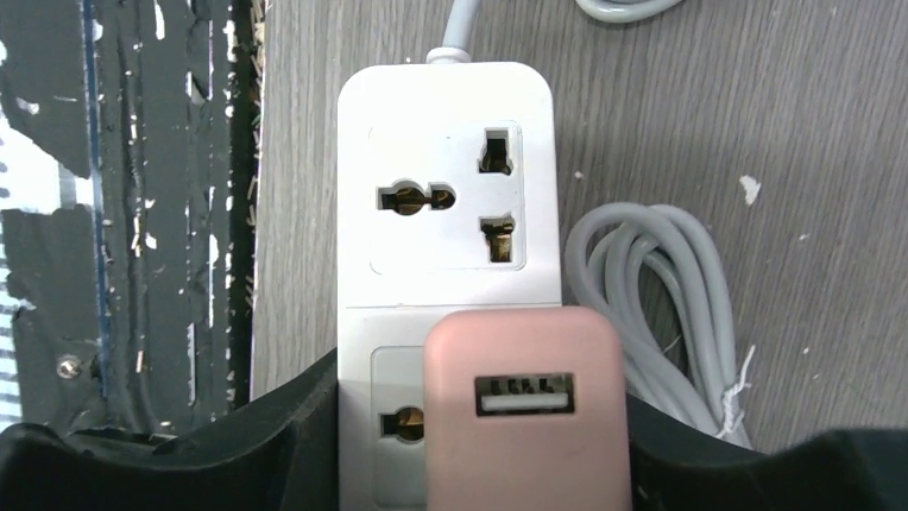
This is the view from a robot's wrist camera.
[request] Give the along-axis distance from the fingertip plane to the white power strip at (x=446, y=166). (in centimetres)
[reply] Roughly 1.0 centimetres ahead of the tips.
